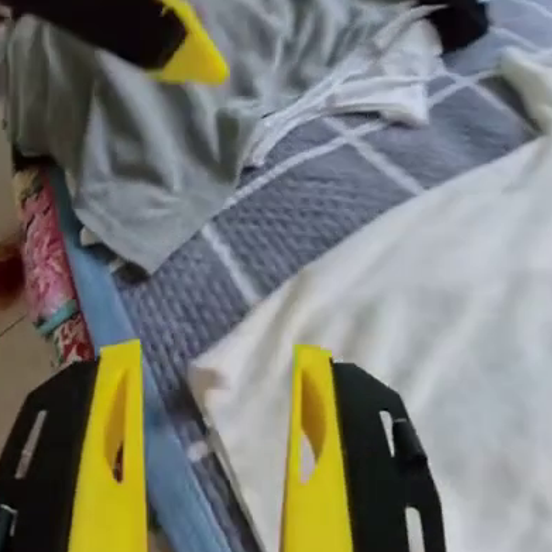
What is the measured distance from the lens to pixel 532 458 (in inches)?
7.79

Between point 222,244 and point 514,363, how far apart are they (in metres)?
0.24

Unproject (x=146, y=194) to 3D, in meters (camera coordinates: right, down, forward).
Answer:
(-0.120, -0.080, 0.359)

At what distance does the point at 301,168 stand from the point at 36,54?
323mm

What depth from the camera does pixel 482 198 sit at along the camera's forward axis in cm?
30.9

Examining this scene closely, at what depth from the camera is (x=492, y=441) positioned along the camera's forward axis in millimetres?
209

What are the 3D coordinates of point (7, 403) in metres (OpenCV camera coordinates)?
(-0.787, 0.346, 0.940)

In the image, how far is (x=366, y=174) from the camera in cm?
34.6

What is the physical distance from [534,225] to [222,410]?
0.923 ft

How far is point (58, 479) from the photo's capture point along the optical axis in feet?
0.21

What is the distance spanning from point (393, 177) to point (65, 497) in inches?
13.41

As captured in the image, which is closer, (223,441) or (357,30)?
(223,441)

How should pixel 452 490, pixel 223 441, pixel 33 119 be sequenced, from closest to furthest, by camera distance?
pixel 452 490 → pixel 223 441 → pixel 33 119

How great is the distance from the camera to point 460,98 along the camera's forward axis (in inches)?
15.22

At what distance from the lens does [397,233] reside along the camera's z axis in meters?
0.30

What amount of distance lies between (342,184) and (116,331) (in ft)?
0.75

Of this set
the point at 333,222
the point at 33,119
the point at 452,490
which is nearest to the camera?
the point at 452,490

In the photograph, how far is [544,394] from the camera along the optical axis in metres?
0.22

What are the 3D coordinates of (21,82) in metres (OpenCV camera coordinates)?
(-0.284, -0.240, 0.378)

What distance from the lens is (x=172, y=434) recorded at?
25.1 cm

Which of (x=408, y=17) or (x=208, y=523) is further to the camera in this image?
(x=408, y=17)

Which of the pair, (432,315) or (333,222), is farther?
(333,222)

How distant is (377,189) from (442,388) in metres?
0.18
